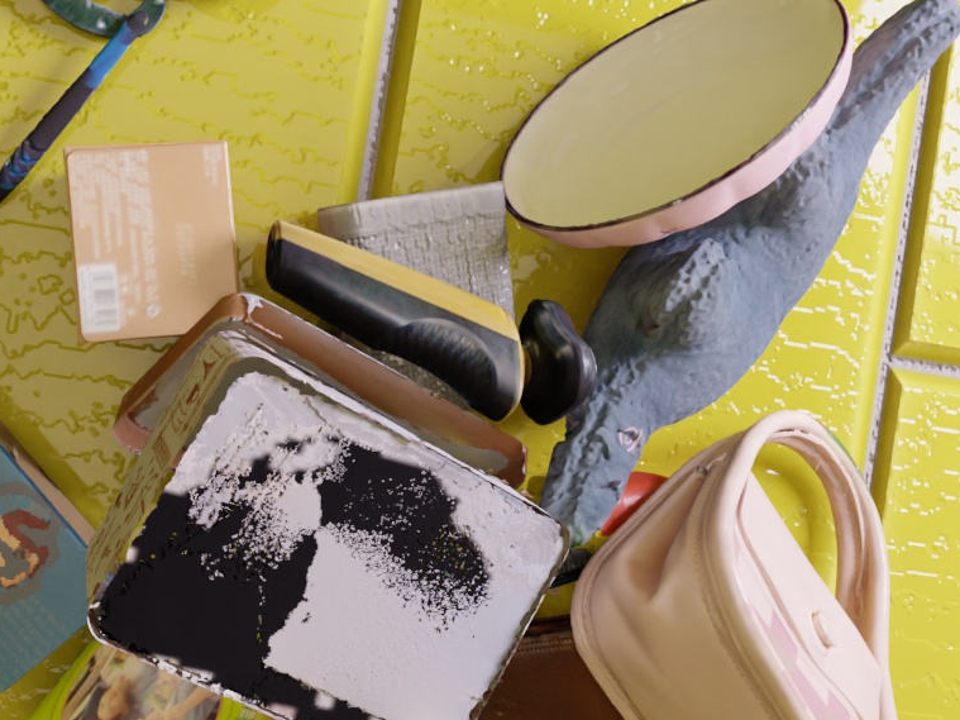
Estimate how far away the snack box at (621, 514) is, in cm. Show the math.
Opposite edges: (658, 474), (550, 594)
True span ~ 9.0 cm
Apparent span = sqrt((658 - 550)**2 + (594 - 474)**2) = 161 px
Focal length ~ 1160 px
Distance = focal length * true span / apparent span = 1160 * 9.0 / 161 = 64.8 cm
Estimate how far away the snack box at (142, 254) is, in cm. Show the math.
Opposite edges: (152, 144), (152, 337)
True span ~ 9.8 cm
Apparent span = 337 - 144 = 193 px
Distance = focal length * true span / apparent span = 1160 * 9.8 / 193 = 58.9 cm
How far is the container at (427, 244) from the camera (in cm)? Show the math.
Opposite edges: (460, 186), (460, 405)
True span ~ 11.6 cm
Apparent span = 405 - 186 = 219 px
Distance = focal length * true span / apparent span = 1160 * 11.6 / 219 = 61.4 cm
